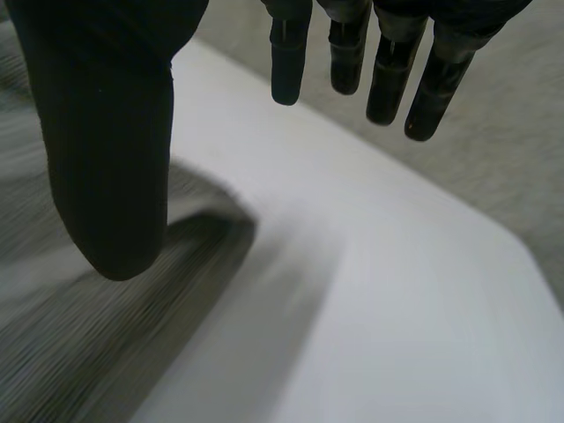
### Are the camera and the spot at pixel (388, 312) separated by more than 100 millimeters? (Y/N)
Y.

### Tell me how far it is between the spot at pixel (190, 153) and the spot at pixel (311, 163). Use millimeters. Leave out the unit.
171

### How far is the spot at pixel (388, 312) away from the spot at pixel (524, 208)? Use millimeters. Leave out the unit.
473

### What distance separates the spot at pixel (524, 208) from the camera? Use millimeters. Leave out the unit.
597

